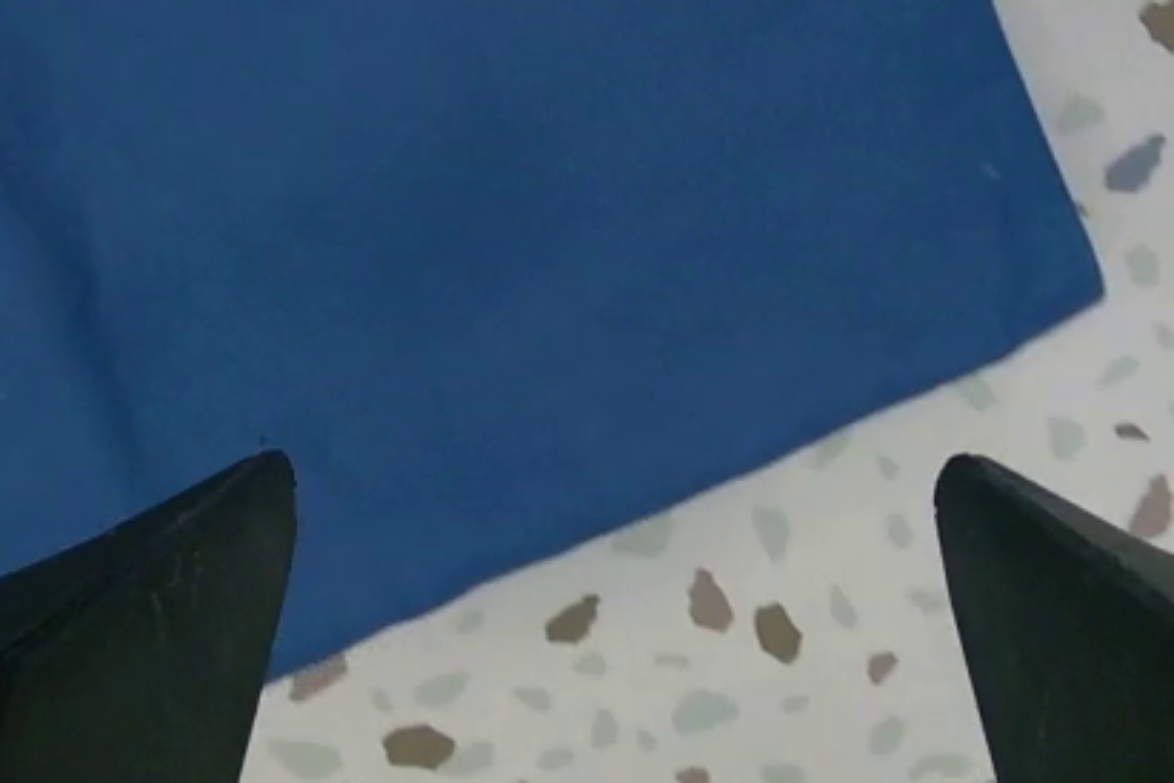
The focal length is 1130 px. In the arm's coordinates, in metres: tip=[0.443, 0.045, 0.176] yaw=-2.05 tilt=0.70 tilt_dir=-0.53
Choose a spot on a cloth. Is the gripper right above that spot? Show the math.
Cloth: at (447, 72)
Going straight down, the gripper lands at: (597, 318)
Error right in the picture ≈ -0.038 m
Error up in the picture ≈ 0.062 m
Picture right, in the arm's axes = (cos(yaw), sin(yaw)) = (cos(-2.05), sin(-2.05)) = (-0.461, -0.887)
Picture up, in the arm's axes = (-sin(yaw), cos(yaw)) = (0.887, -0.461)
Move = error right * picture right + error up * picture up = -0.038 * (-0.461, -0.887) + 0.062 * (0.887, -0.461) = (0.073, 0.005) m
New position = tip + move = (0.443, 0.045) + (0.073, 0.005) = (0.516, 0.050) m
Distance to move = sqrt(0.073^2 + 0.005^2) = 0.073 m
Lined up (within 0.02 m)? 0.073 >= 0.02, so no
